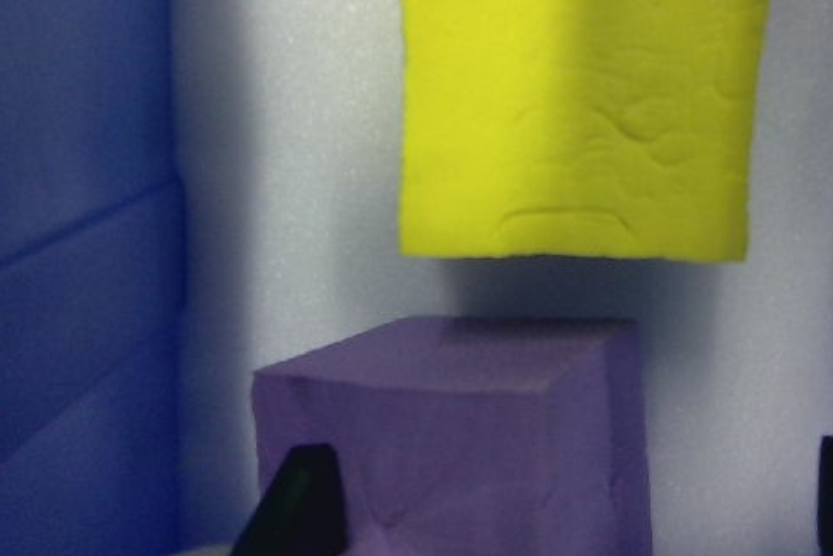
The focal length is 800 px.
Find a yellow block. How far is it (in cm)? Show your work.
Location: (582, 83)
Opposite edges: (405, 77), (755, 88)
Span in pixels = sqrt((755 - 405)**2 + (88 - 77)**2) = 350 px
Physical span ~ 5.7 cm
Distance = focal length * physical span / span in pixels = 800 * 5.7 / 350 = 13.0 cm
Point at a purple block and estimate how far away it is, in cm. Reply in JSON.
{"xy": [453, 457], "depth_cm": 12.7}
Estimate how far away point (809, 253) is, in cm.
19.8
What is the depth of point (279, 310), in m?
0.20
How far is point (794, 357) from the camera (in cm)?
20.2
